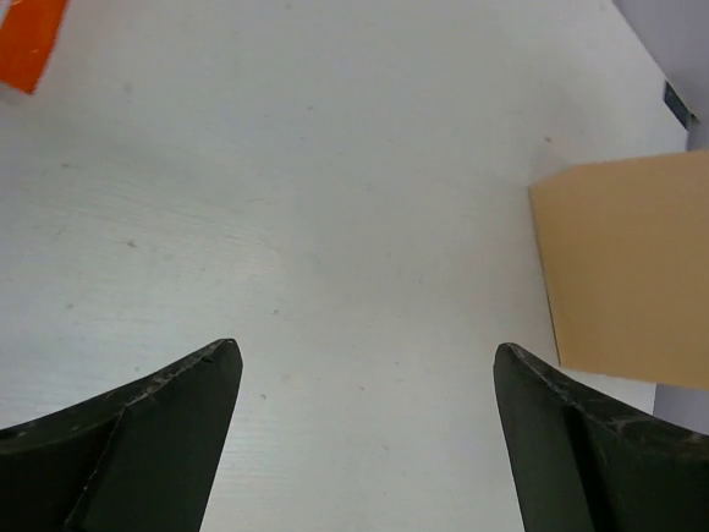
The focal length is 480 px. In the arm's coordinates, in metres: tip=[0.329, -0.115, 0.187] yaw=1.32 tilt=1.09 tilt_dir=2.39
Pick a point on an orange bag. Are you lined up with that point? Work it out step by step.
Orange bag: pixel (31, 23)
Going straight down, the gripper lands at: (177, 328)
Gap right in the picture ≈ -0.073 m
Gap up in the picture ≈ 0.131 m
Picture right, in the arm's axes = (cos(yaw), sin(yaw)) = (cos(1.32), sin(1.32)) = (0.248, 0.969)
Picture up, in the arm's axes = (-sin(yaw), cos(yaw)) = (-0.969, 0.248)
Move = gap right * picture right + gap up * picture up = -0.073 * (0.248, 0.969) + 0.131 * (-0.969, 0.248) = (-0.145, -0.038) m
Target = tip + move = (0.329, -0.115) + (-0.145, -0.038) = (0.184, -0.153) m
Distance to move = sqrt((-0.145)^2 + (-0.038)^2) = 0.150 m
Lined up (within 0.02 m)? 0.150 >= 0.02, so no
